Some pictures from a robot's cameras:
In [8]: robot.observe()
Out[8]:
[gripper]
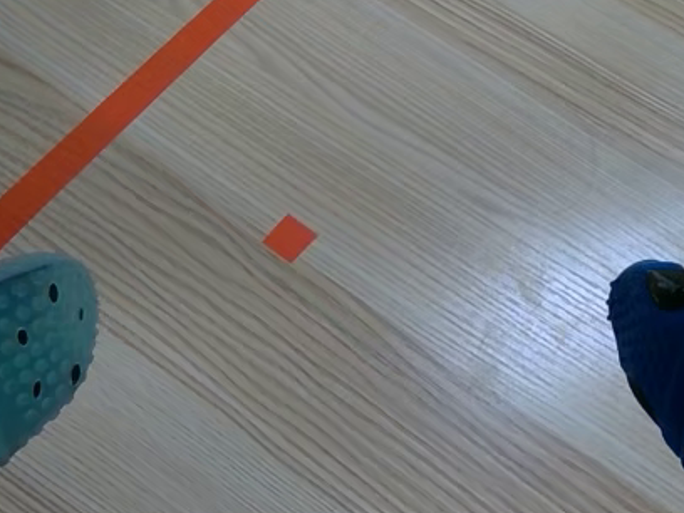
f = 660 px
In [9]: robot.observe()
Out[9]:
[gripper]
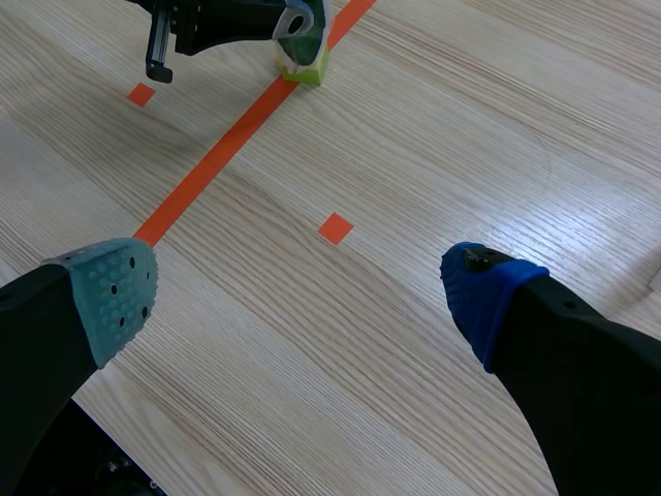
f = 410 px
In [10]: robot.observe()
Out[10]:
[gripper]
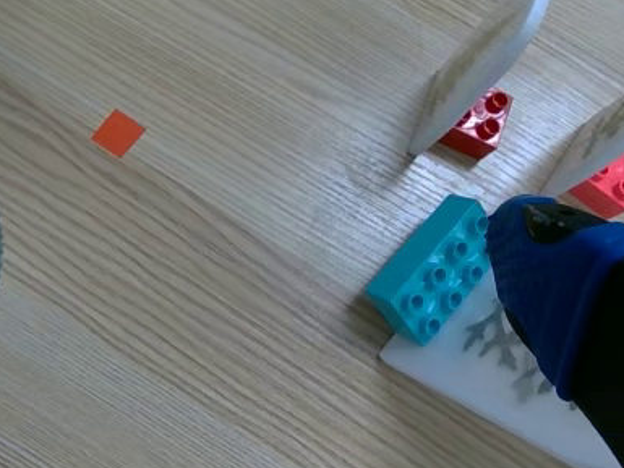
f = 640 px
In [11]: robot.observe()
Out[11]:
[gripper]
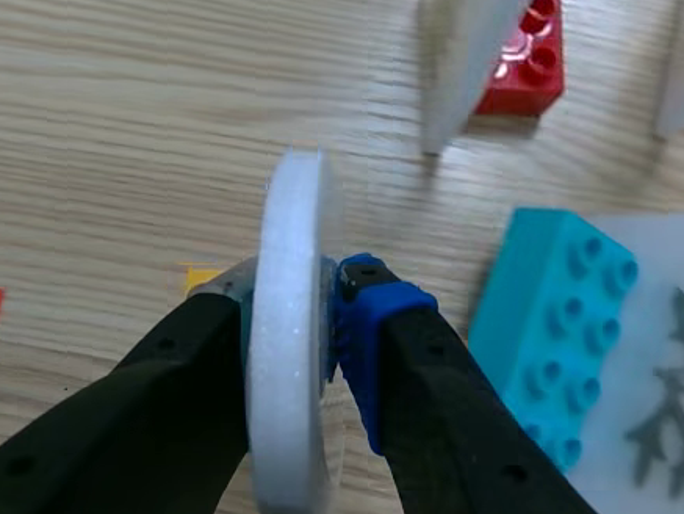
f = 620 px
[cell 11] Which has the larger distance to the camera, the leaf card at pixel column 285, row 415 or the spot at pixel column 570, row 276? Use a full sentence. Of the leaf card at pixel column 285, row 415 and the spot at pixel column 570, row 276, the one with the larger depth is the spot at pixel column 570, row 276.
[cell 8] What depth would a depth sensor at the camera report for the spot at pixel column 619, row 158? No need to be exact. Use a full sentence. The spot at pixel column 619, row 158 has a depth from the camera of 0.35 m.
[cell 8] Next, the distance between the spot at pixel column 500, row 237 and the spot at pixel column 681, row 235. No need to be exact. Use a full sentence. Measured point to point, the spot at pixel column 500, row 237 and the spot at pixel column 681, row 235 are 0.10 m apart.
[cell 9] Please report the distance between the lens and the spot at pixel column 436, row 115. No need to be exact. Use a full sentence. The distance between the lens and the spot at pixel column 436, row 115 is 0.33 m.
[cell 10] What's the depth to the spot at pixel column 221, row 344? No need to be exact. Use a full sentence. From the look of it, the spot at pixel column 221, row 344 is 0.30 m from the camera.
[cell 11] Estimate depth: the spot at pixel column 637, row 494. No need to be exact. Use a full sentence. The spot at pixel column 637, row 494 is at a depth of 0.14 m.
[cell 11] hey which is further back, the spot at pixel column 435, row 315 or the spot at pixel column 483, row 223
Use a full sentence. Looking at the spot at pixel column 435, row 315 and the spot at pixel column 483, row 223, the one further back is the spot at pixel column 483, row 223.
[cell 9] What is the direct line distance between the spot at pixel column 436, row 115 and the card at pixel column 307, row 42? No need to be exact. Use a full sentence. The distance separating the spot at pixel column 436, row 115 and the card at pixel column 307, row 42 is roughly 0.12 m.
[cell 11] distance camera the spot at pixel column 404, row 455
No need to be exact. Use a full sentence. In camera coordinates, the spot at pixel column 404, row 455 has a depth of 0.09 m.
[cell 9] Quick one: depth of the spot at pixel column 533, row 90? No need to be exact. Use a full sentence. The spot at pixel column 533, row 90 sits 0.33 m from the camera.
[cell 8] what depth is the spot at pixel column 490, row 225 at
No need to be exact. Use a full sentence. The spot at pixel column 490, row 225 is at a depth of 0.34 m.
